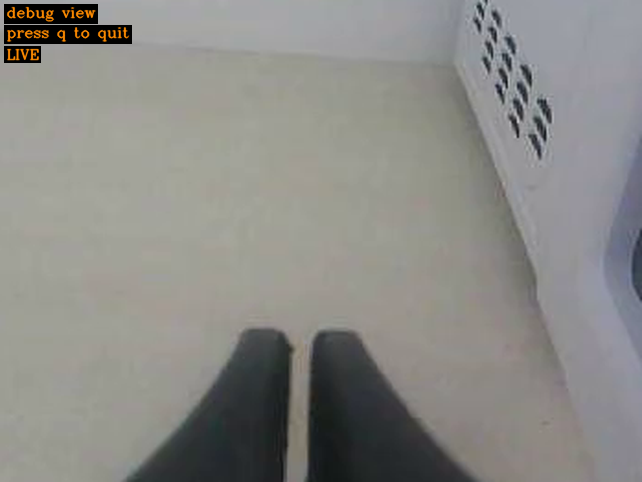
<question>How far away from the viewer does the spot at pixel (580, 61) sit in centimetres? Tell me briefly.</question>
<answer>Its depth is about 39.8 cm.</answer>
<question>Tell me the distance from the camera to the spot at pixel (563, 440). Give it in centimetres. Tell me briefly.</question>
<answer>That's 37.5 cm.</answer>
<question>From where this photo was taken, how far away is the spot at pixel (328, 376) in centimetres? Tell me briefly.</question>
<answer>Its depth is about 10.3 cm.</answer>
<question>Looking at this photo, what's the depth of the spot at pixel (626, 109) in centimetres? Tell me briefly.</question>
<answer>The depth is 35.4 cm.</answer>
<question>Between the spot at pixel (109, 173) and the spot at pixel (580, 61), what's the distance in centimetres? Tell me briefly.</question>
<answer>~26.4 cm</answer>
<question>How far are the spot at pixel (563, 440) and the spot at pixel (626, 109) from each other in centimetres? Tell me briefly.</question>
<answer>The distance is about 13.5 cm.</answer>
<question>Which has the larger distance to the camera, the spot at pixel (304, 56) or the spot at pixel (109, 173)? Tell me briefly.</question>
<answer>The spot at pixel (304, 56) is more distant.</answer>
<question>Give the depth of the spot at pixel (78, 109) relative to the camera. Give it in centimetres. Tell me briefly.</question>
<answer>I'd say 57.1 cm.</answer>
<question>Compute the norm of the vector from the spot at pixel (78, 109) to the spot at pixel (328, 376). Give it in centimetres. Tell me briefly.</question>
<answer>My estimate is 50.3 cm.</answer>
